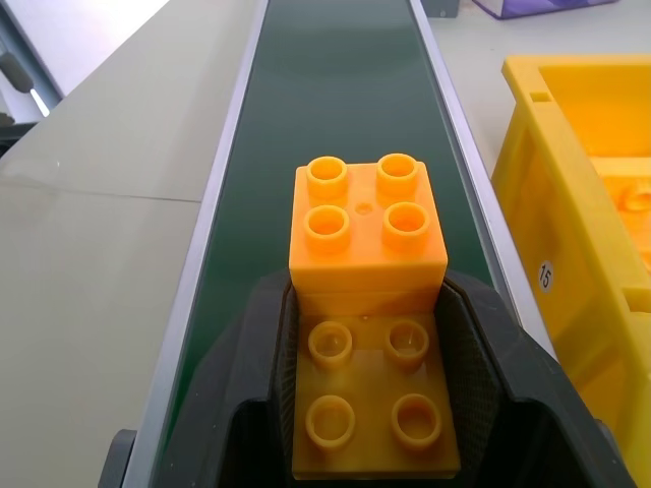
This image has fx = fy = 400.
> Guess how far the surface at column 35, row 138 is from the lens. Report lengths in inches. Just the number.
11.8
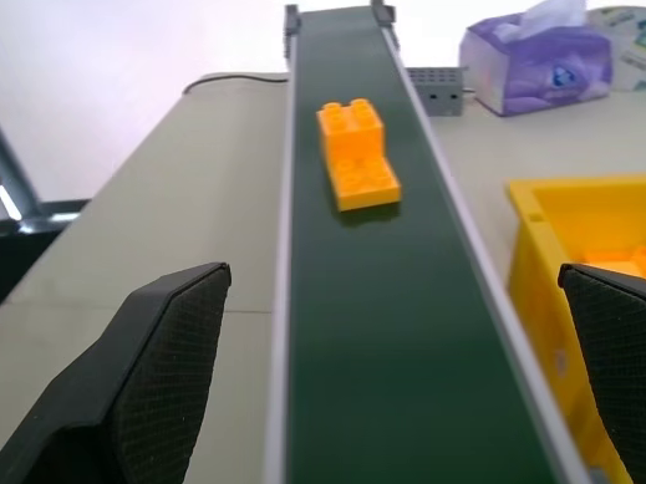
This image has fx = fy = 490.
> Guess how far the block near column 359, row 154 is from the lens. Report lengths in inches. Just the number.
10.3
